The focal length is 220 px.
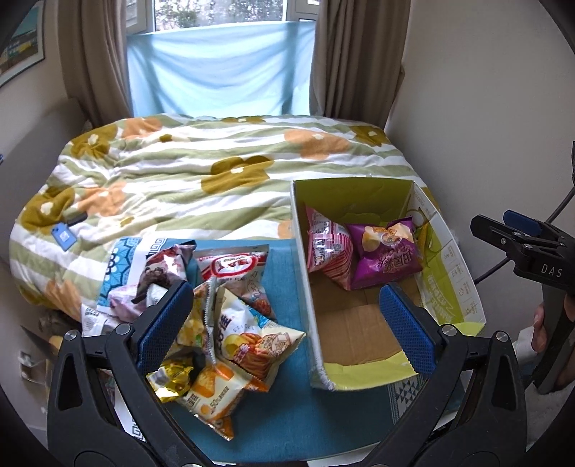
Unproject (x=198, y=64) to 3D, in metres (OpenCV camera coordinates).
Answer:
(-0.546, -0.951, 1.028)

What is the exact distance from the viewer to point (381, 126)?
1.297 metres

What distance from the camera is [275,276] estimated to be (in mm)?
401

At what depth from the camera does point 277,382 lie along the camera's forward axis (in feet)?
0.902

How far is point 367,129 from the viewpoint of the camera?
4.006ft

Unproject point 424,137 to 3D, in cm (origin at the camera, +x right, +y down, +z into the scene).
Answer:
(70.5, -42.8, 92.3)

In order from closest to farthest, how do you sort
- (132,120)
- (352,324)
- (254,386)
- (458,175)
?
(254,386) < (352,324) < (458,175) < (132,120)

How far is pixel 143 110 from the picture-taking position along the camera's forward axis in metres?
1.135

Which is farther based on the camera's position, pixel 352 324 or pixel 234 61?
pixel 234 61

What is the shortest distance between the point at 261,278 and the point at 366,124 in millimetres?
1284

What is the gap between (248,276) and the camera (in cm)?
32.8

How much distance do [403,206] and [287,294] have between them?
0.304 meters

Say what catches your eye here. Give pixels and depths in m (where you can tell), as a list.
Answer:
- orange-and-white stick snack bag (257, 341): 0.258 m
- blue cloth (288, 424)

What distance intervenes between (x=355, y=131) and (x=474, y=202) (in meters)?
0.781

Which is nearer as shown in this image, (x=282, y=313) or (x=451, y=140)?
(x=282, y=313)

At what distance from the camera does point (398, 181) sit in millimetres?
401

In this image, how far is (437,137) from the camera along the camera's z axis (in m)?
0.827

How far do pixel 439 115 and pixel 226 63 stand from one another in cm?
121.7
